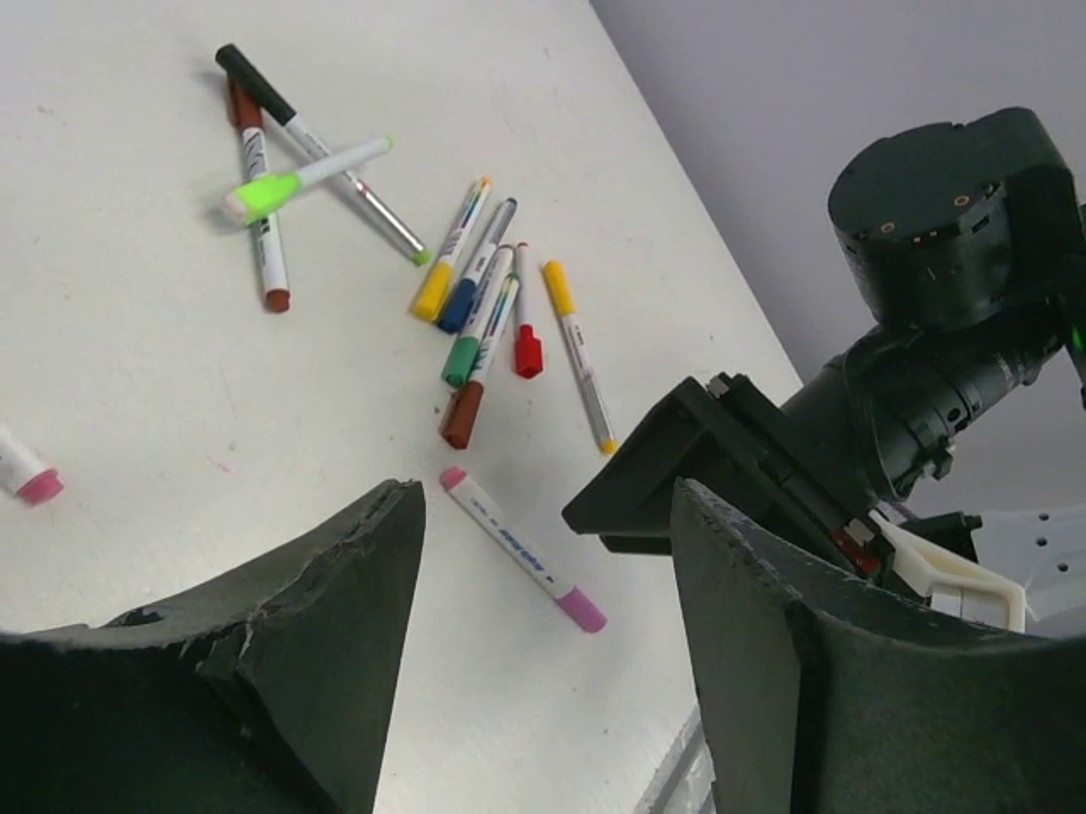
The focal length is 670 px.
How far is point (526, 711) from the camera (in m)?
0.318
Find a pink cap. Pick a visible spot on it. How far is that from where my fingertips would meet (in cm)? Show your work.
Where the fingertips would meet: at (544, 494), depth ≈ 14.9 cm
Pink cap: at (574, 602), depth ≈ 35.8 cm
Ahead = object depth - fingertip depth = 35.8 - 14.9 = 20.9 cm
Right of the fingertips ≈ 1.6 cm
Down from the fingertips ≈ 8.4 cm
Total distance = √(ahead² + right² + down²) = √(20.9² + 1.6² + 8.4²) = 22.6 cm
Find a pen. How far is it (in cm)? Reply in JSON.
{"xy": [231, 60], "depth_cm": 31.8}
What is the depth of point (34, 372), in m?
0.230
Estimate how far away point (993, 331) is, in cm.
25.8
